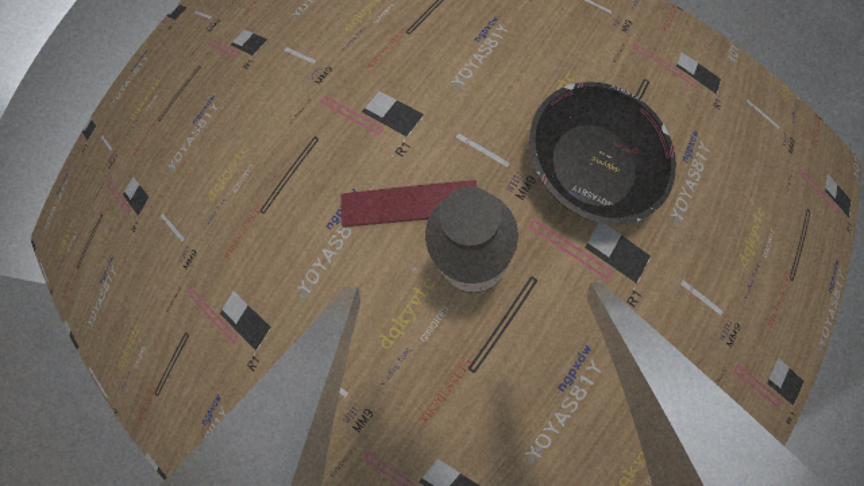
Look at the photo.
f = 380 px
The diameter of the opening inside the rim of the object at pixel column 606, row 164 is 12.0 centimeters.
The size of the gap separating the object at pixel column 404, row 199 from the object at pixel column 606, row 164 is 5.4 centimeters.
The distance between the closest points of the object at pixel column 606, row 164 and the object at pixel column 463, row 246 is 4.7 centimeters.
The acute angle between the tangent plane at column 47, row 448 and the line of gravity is 0°.
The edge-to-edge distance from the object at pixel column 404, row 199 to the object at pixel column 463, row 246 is 1.0 centimeters.
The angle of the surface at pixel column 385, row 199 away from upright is 90°.
